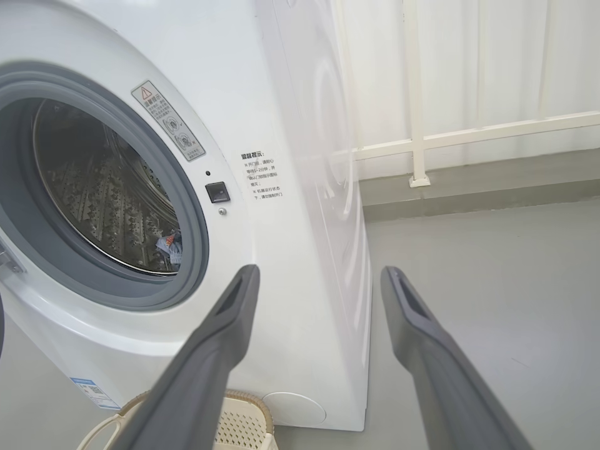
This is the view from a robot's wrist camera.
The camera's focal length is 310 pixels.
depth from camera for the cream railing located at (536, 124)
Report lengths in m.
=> 0.882 m
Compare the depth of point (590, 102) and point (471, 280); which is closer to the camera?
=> Point (471, 280)
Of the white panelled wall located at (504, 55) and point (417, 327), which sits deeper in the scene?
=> The white panelled wall located at (504, 55)
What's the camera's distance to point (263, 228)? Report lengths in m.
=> 0.312 m
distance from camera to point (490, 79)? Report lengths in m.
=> 0.883 m
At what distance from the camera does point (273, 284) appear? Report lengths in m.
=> 0.348 m
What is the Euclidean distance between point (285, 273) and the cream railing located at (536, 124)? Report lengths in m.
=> 0.982 m
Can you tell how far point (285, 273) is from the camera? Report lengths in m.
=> 0.336 m
